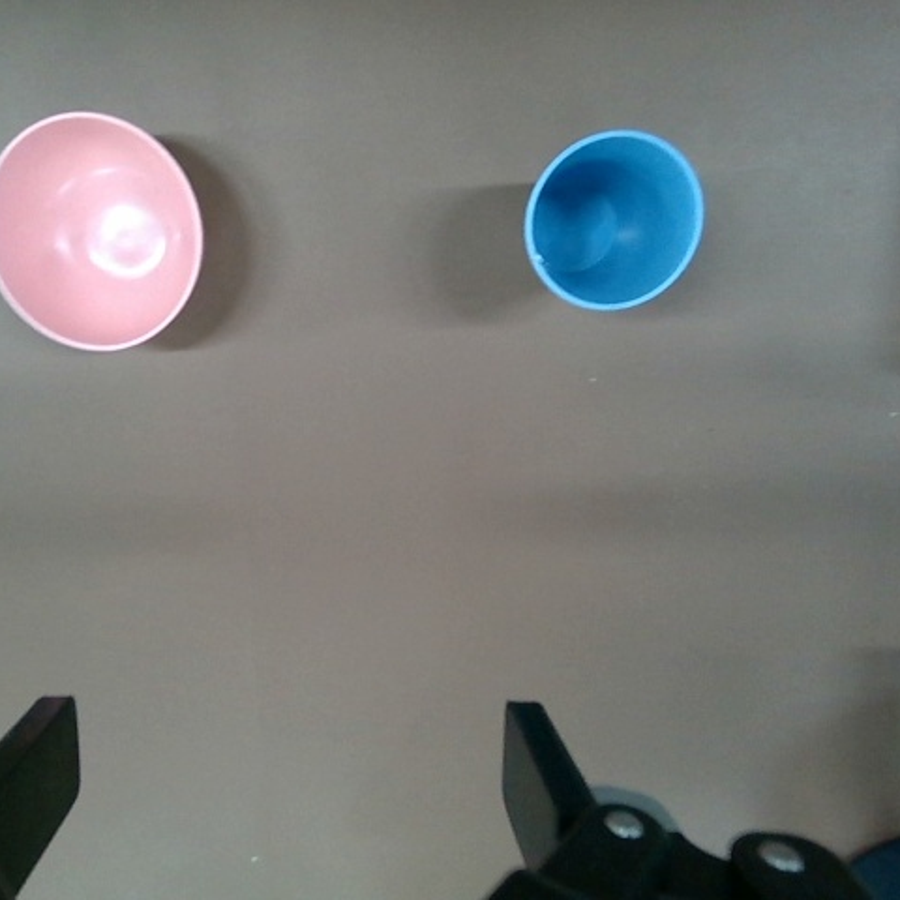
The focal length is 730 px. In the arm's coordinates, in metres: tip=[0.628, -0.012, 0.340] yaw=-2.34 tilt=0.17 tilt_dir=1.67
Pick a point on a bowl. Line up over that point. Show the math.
Bowl: at (89, 214)
Where the gripper would land: (378, 420)
Error right in the image ≈ -0.185 m
Error up in the image ≈ 0.135 m
Image right, in the arm's axes = (cos(yaw), sin(yaw)) = (cos(-2.34), sin(-2.34)) = (-0.696, -0.718)
Image up, in the arm's axes = (-sin(yaw), cos(yaw)) = (0.718, -0.696)
Move = error right × image right + error up × image up = -0.185 × (-0.696, -0.718) + 0.135 × (0.718, -0.696) = (0.226, 0.039) m
Target = tip + move = (0.628, -0.012) + (0.226, 0.039) = (0.854, 0.027) m
Distance to move = √(0.226² + 0.039²) = 0.229 m
Lined up already (within 0.02 m)? 0.229 ≥ 0.02, so no
